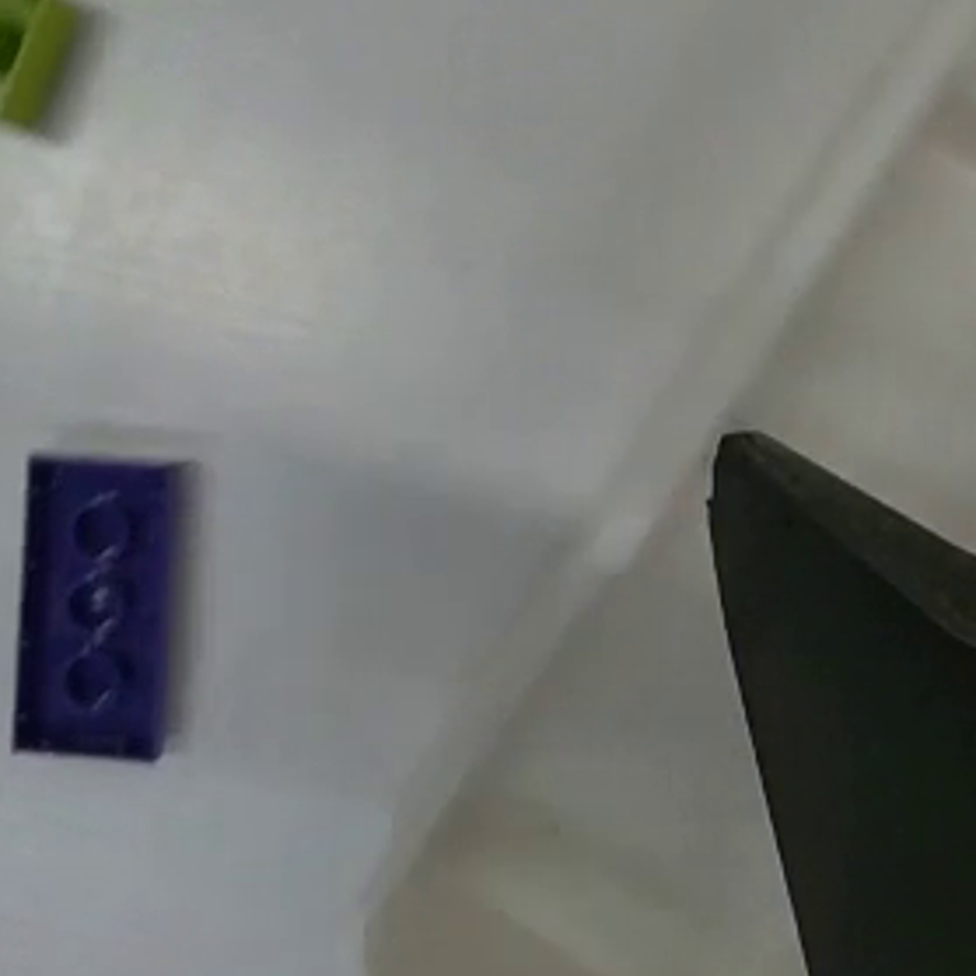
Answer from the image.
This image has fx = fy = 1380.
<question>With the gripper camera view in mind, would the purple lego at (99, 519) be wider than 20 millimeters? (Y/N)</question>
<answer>Y</answer>
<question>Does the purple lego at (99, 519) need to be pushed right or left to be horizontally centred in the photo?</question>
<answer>right</answer>
